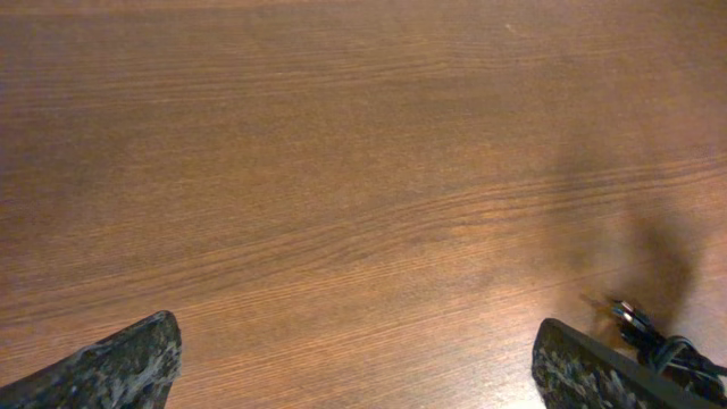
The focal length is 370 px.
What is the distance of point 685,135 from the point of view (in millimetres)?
437

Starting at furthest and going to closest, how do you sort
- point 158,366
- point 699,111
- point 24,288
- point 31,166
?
point 699,111 > point 31,166 > point 24,288 > point 158,366

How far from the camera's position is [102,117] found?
31.6cm

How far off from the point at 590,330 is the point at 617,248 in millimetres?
93

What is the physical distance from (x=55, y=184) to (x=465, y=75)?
1.293ft

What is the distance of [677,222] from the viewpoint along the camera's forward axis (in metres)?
0.399

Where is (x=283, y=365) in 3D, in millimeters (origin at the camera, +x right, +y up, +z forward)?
(-63, -125, 287)

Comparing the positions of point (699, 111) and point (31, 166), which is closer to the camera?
point (31, 166)

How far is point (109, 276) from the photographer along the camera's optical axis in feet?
0.925

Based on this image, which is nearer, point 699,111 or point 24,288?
point 24,288

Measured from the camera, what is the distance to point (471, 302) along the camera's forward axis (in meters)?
0.330

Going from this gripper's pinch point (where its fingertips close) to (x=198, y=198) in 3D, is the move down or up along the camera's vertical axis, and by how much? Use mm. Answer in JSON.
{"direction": "up", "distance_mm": 40}

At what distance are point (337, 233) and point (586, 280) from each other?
0.248m

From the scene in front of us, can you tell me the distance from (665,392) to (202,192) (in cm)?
31.7

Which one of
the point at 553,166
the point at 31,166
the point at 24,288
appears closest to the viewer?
the point at 24,288

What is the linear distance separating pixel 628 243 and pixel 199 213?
0.420m

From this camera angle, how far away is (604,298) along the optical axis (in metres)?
0.356

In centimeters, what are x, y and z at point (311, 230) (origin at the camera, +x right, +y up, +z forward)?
(-4.6, -2.2, 32.2)

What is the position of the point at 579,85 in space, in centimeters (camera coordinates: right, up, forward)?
(25.2, 14.0, 42.8)

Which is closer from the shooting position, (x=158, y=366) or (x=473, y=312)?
(x=158, y=366)

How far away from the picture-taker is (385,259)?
0.326 m

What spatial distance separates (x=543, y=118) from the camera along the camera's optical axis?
0.404 metres

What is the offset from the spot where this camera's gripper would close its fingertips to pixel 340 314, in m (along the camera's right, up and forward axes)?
(-0.019, -0.057, 0.211)

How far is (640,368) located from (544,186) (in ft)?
1.124

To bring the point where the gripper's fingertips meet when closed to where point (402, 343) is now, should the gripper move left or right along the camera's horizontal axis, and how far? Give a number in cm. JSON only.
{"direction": "right", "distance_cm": 3.3}

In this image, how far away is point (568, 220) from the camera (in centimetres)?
37.3

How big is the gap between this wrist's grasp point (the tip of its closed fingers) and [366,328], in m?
0.223
